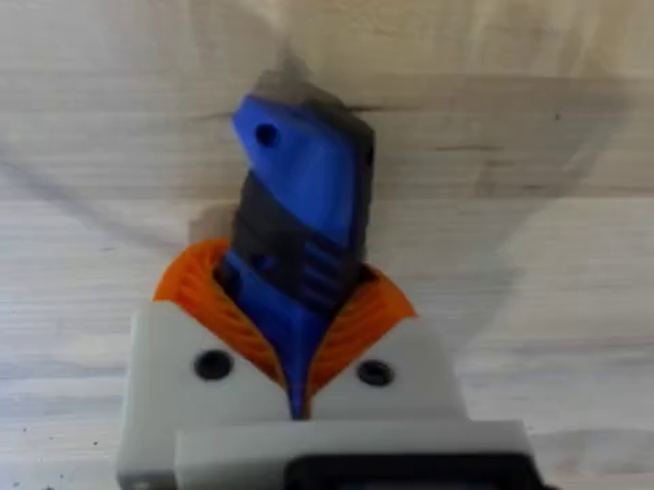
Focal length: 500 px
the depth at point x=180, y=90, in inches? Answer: Around 6.3 in
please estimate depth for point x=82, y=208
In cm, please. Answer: Around 17.6 cm
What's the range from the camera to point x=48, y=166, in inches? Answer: Around 6.5 in
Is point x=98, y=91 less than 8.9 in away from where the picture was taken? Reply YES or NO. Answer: YES
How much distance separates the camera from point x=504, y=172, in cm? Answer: Around 19.6 cm
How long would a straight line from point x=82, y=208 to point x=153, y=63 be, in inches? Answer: Around 2.4 in
